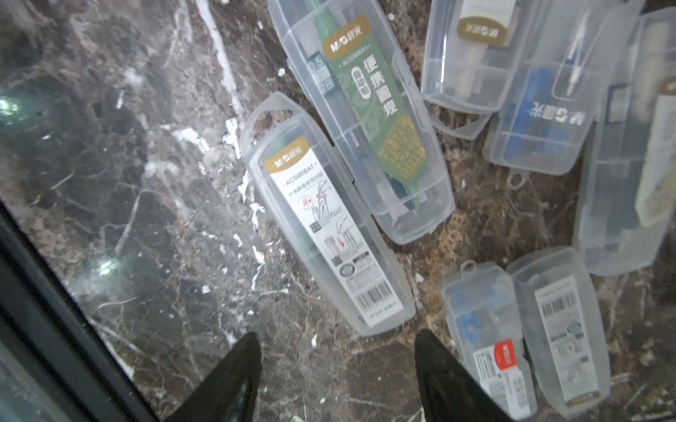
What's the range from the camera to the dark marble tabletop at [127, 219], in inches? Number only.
5.6

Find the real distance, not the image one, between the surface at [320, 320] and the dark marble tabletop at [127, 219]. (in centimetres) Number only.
13.6

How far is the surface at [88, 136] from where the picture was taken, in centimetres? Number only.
12.9

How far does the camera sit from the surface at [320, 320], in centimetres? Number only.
16.9

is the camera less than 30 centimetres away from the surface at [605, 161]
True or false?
true

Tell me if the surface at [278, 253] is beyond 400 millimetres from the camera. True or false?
false

